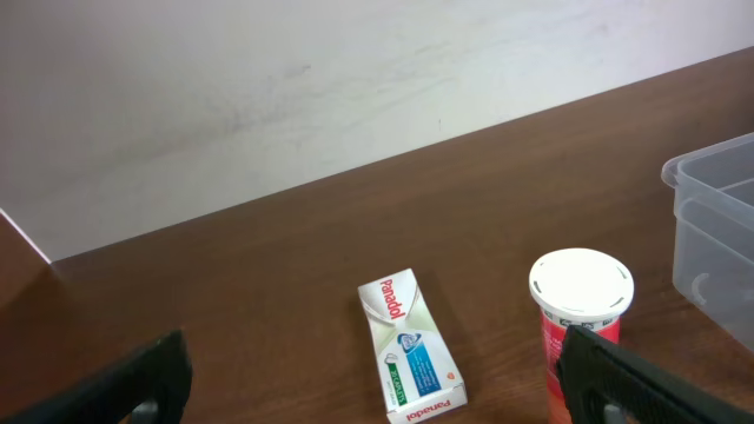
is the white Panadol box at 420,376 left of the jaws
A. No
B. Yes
A
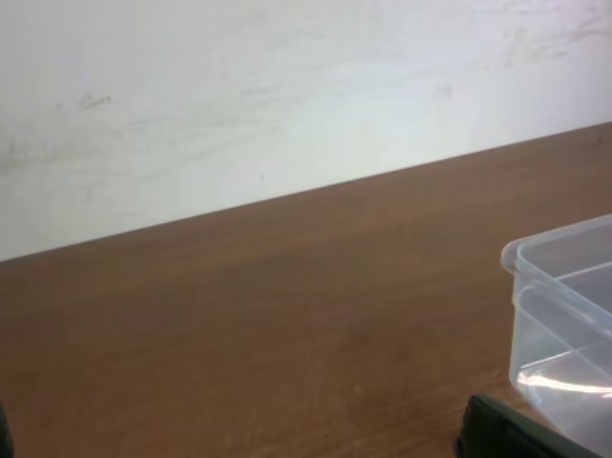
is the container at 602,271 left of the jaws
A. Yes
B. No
B
